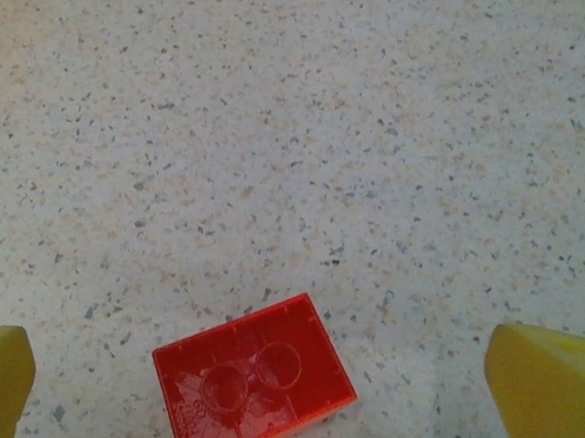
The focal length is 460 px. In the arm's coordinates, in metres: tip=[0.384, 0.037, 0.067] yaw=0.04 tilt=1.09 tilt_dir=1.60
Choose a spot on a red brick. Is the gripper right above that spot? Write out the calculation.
Red brick: pixel (251, 374)
Going straight down, the gripper lands at: (254, 388)
Gap right in the picture ≈ -0.001 m
Gap up in the picture ≈ 0.004 m
Picture right, in the arm's axes = (cos(yaw), sin(yaw)) = (cos(0.04), sin(0.04)) = (0.999, 0.040)
Picture up, in the arm's axes = (-sin(yaw), cos(yaw)) = (-0.040, 0.999)
Move = gap right × picture right + gap up × picture up = -0.001 × (0.999, 0.040) + 0.004 × (-0.040, 0.999) = (-0.001, 0.004) m
New position = tip + move = (0.384, 0.037) + (-0.001, 0.004) = (0.383, 0.041) m
Distance to move = √((-0.001)² + 0.004²) = 0.004 m
Lined up (within 0.02 m)? 0.004 < 0.02, so yes
